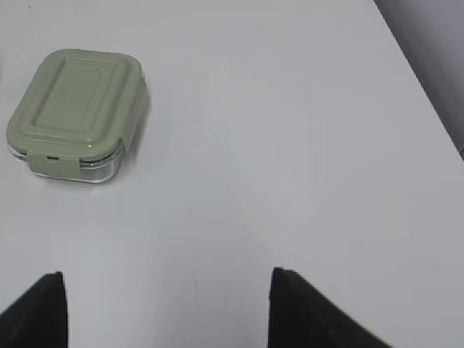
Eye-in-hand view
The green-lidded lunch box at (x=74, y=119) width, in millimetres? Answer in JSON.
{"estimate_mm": 106}
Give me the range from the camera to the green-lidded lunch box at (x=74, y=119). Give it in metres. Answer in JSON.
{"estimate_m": 0.405}
